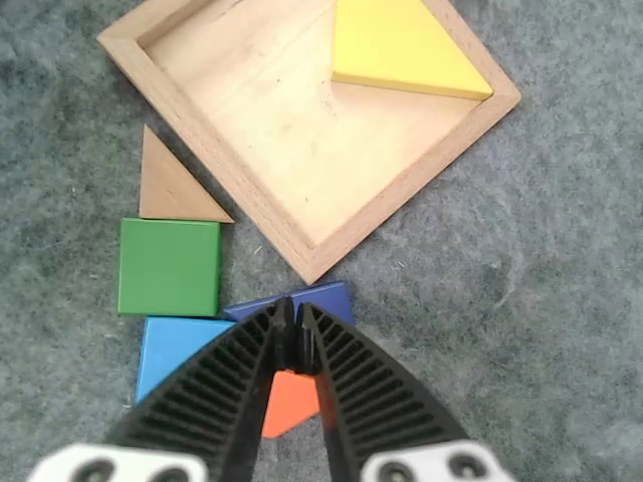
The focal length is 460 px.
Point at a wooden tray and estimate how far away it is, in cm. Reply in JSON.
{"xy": [200, 155], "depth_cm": 18.4}
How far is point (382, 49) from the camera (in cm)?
19.6
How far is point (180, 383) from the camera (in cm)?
9.4
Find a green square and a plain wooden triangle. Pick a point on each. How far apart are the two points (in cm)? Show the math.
Green square: at (168, 266), depth: about 17.8 cm
Plain wooden triangle: at (168, 191), depth: about 18.1 cm
Offset across the image: about 3.0 cm
Depth offset = 18.1 - 17.8 = 0.3 cm
Straight-line distance = sqrt(offset across the image^2 + depth offset^2) = sqrt(3.0^2 + 0.3^2) = 3.0 cm
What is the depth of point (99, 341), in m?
0.181
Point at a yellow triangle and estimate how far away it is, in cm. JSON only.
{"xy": [397, 50], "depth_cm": 19.7}
